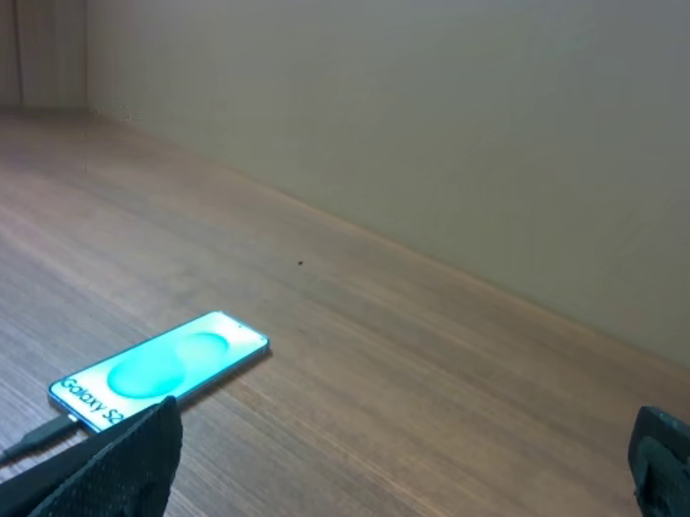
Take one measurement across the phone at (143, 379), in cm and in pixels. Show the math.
Actual span: about 14.2 cm
Edges: (71, 412), (254, 330)
Apparent span = sqrt((254 - 71)^2 + (412 - 330)^2) = 201 px
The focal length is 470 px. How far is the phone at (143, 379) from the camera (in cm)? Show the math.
Depth = focal length * actual span / apparent span = 470 * 14.2 / 201 = 33.2 cm
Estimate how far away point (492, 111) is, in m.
0.59
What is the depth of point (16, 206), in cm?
51.5
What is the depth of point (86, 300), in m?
0.40
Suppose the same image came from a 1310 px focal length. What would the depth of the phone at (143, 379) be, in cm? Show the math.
Depth = focal length * actual span / apparent span = 1310 * 14.2 / 201 = 92.5 cm
